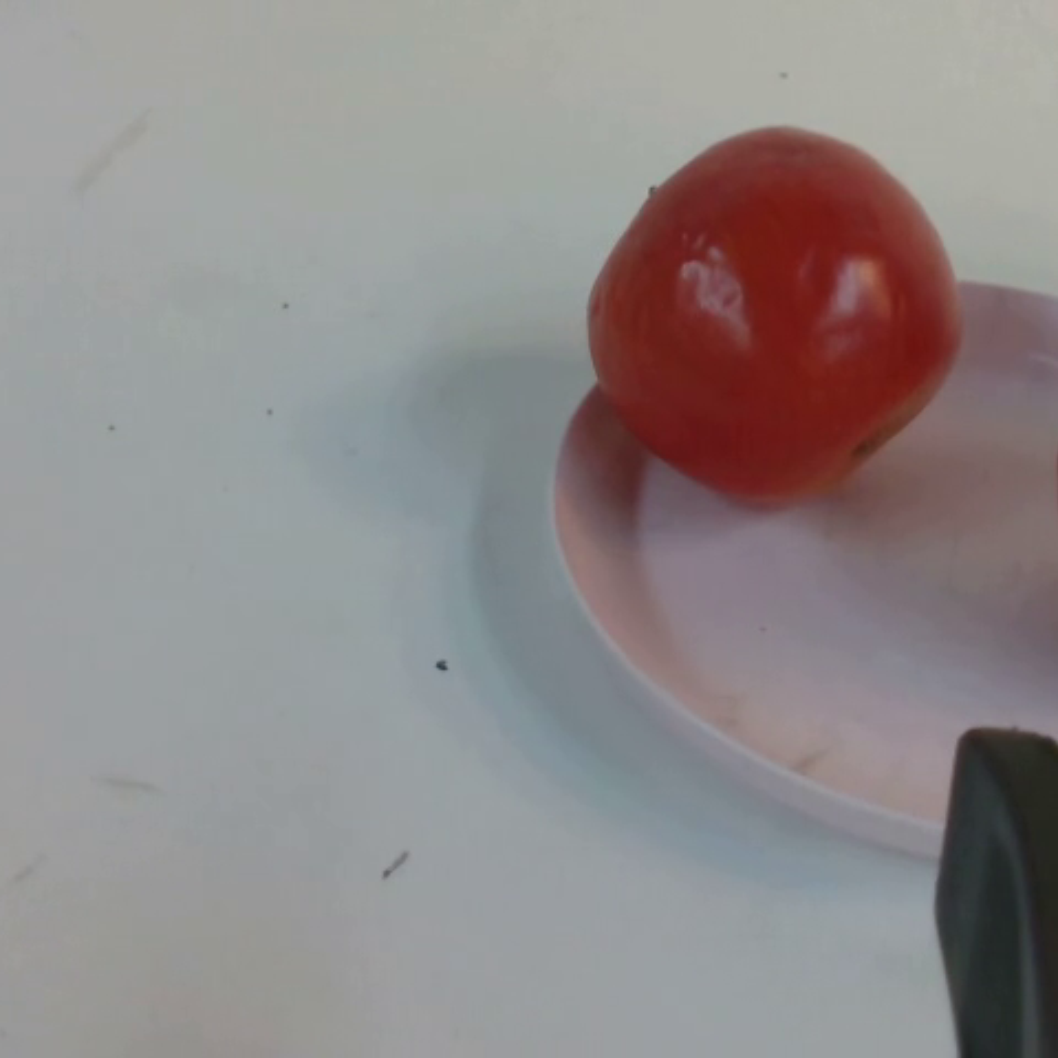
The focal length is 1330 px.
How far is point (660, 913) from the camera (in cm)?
24.5
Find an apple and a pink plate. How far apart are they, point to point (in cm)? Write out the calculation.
Apple: pixel (774, 309), depth ≈ 27.3 cm
Pink plate: pixel (799, 664), depth ≈ 28.7 cm
Difference across the image ≈ 7.4 cm
Depth difference = 28.7 − 27.3 = 1.4 cm
Distance = √(difference across the image² + depth difference²) = √(7.4² + 1.4²) = 7.5 cm
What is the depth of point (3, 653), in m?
0.294
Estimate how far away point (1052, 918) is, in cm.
7.9
